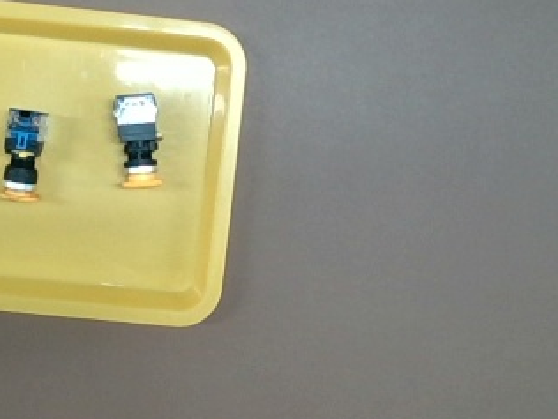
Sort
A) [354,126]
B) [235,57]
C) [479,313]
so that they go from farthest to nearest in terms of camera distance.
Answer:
[479,313], [354,126], [235,57]

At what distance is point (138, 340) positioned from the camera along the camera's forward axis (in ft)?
2.019

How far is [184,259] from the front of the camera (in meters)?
0.615

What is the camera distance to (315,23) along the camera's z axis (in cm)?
60.7

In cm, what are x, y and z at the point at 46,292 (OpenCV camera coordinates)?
(-20.4, 7.3, 58.2)

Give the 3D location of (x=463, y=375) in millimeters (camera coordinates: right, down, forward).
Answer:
(170, 155, 670)

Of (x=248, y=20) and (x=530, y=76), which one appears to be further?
(x=530, y=76)

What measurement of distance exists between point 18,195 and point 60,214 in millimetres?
46

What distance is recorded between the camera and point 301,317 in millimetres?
638

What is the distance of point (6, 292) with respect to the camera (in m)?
0.570

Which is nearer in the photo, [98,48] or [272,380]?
[98,48]

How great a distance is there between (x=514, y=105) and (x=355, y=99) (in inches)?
5.71

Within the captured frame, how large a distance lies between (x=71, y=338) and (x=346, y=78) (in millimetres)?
340

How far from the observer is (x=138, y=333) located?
2.016 ft

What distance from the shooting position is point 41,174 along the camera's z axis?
0.584 m

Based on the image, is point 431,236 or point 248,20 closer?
point 248,20

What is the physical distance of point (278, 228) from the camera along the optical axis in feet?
2.048

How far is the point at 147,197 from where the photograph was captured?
0.603 m

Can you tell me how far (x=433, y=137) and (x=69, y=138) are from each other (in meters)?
0.325

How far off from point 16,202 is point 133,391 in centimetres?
20.3

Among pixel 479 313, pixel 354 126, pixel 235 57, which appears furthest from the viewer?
pixel 479 313

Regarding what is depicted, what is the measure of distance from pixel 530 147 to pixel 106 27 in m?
0.394

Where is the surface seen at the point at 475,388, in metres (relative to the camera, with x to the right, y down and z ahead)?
(0.182, 0.167, 0.674)
